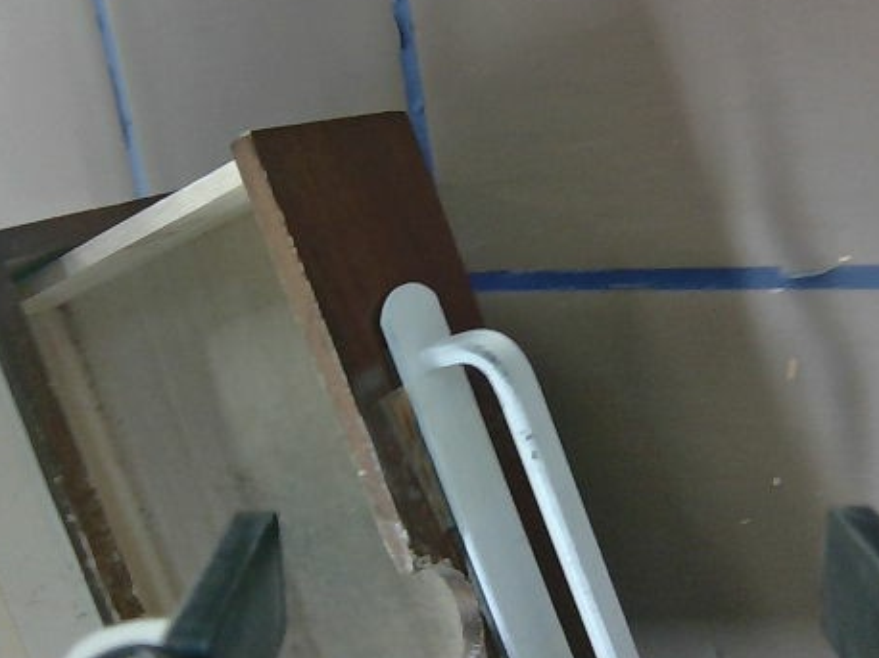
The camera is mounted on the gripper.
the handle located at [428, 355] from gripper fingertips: 12.6cm.
